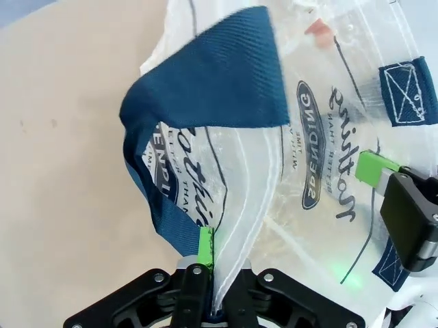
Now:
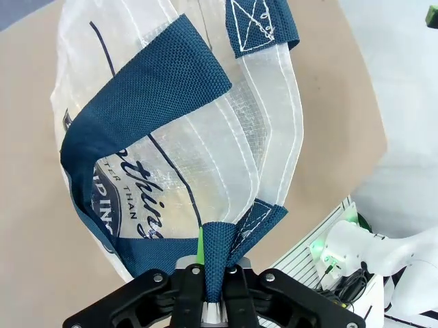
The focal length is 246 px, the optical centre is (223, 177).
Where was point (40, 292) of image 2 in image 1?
[72, 247]
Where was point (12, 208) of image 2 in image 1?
[68, 160]
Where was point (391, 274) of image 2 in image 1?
[397, 309]
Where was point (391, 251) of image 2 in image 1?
[403, 287]
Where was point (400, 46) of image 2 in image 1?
out of view
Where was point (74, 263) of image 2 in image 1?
[117, 227]
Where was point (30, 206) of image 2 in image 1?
[89, 162]
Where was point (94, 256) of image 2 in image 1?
[140, 225]
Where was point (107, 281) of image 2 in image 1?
[145, 252]
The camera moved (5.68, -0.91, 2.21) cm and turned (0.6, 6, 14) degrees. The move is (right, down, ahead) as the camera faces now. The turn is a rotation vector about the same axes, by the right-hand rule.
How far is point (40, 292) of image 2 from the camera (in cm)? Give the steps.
In image 1: (72, 247)
Lens distortion: too large to triangulate
Estimated depth ≈ 30.6 cm
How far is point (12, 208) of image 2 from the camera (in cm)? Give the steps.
In image 1: (68, 160)
Lens distortion: too large to triangulate
Estimated depth ≈ 28.3 cm
